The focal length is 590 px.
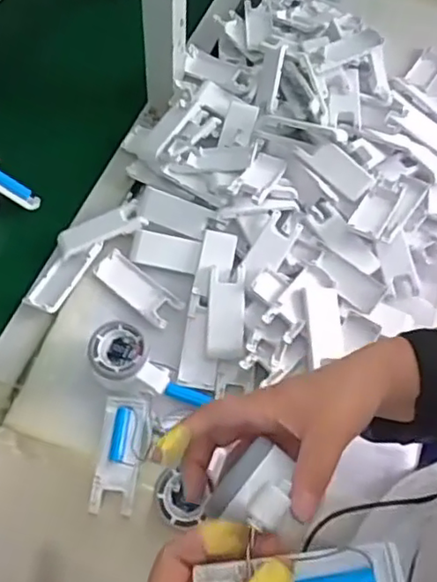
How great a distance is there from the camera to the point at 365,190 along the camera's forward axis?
2.279 feet

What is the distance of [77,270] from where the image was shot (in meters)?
0.66

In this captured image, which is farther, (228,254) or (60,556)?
(228,254)

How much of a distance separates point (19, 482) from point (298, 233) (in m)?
0.38

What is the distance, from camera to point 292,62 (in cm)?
73.5

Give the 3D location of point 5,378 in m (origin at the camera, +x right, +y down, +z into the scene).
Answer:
(-0.215, 0.086, 0.622)

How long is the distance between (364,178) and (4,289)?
0.43 meters

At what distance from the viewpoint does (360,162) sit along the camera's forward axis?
70.8 cm

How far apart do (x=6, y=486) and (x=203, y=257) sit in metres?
0.30

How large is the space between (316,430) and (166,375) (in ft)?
0.85

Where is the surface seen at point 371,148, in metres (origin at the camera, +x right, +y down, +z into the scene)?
(0.188, -0.176, 0.711)

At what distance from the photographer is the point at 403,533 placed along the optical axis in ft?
1.47

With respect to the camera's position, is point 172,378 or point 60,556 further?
point 172,378

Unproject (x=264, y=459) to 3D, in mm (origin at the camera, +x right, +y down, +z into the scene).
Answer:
(29, 101, 375)

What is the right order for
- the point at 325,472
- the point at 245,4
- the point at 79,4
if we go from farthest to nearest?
the point at 79,4 > the point at 245,4 > the point at 325,472

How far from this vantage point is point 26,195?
0.69 metres

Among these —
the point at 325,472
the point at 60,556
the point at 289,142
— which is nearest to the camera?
the point at 325,472

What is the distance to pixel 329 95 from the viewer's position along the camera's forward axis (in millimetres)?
713

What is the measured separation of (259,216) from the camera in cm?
68.6

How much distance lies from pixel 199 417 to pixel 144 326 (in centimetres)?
27.6

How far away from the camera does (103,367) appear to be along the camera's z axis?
58.3cm

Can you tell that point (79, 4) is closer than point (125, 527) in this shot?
No

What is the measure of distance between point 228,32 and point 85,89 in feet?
0.90
